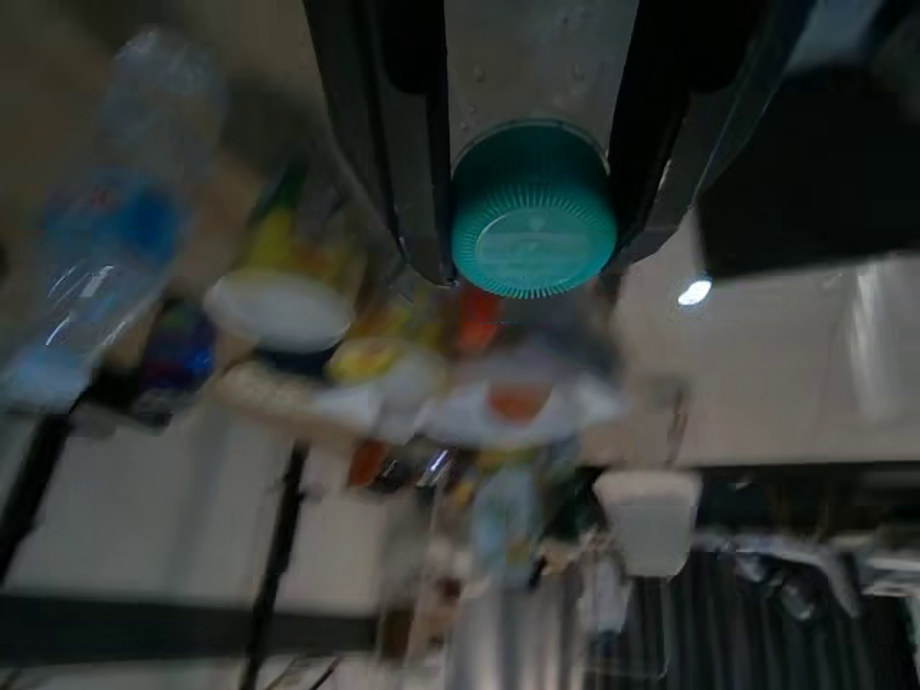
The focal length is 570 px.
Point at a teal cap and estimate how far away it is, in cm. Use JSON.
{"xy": [534, 207], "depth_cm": 8.3}
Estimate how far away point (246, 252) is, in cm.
34.3
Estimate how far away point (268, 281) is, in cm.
34.1
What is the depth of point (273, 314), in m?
0.380
